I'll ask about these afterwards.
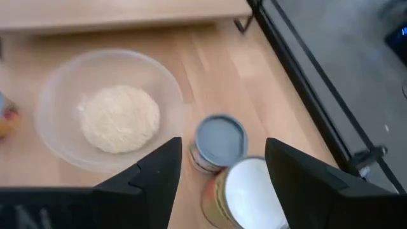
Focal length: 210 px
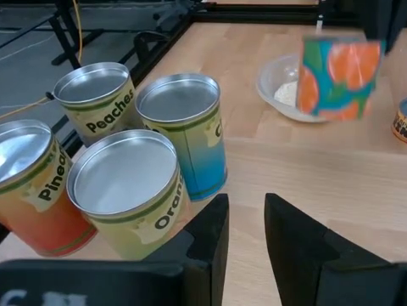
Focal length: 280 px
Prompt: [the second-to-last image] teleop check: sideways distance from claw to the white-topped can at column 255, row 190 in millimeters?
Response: 34 to the right

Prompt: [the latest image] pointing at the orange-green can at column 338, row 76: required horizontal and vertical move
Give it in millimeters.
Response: 77 to the right; 41 up

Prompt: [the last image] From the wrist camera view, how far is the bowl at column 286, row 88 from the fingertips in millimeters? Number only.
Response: 367

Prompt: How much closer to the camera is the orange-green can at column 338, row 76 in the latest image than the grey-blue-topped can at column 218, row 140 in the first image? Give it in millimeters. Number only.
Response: 40

